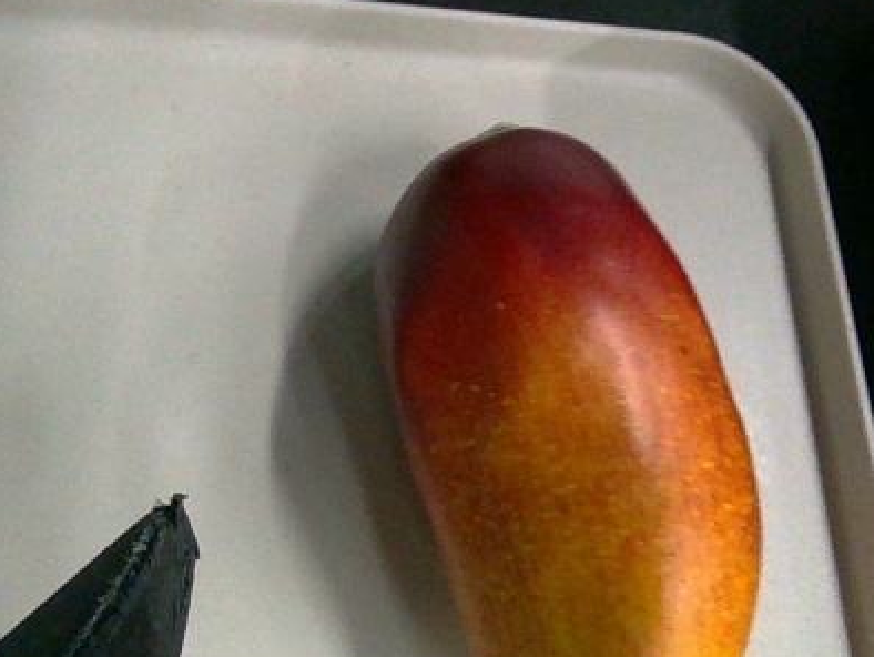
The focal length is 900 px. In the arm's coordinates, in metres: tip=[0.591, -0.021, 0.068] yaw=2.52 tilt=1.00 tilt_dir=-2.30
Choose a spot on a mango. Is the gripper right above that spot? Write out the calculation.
Mango: at (573, 449)
Where the gripper would land: (486, 579)
Offset right in the picture ≈ 0.011 m
Offset up in the picture ≈ 0.015 m
Picture right, in the arm's axes = (cos(yaw), sin(yaw)) = (cos(2.52), sin(2.52)) = (-0.813, 0.582)
Picture up, in the arm's axes = (-sin(yaw), cos(yaw)) = (-0.582, -0.813)
Move = offset right × picture right + offset up × picture up = 0.011 × (-0.813, 0.582) + 0.015 × (-0.582, -0.813) = (-0.018, -0.006) m
Goal = tip + move = (0.591, -0.021) + (-0.018, -0.006) = (0.573, -0.027) m
Length of the move = √((-0.018)² + (-0.006)²) = 0.019 m
Lined up (within 0.02 m)? 0.019 < 0.02, so yes
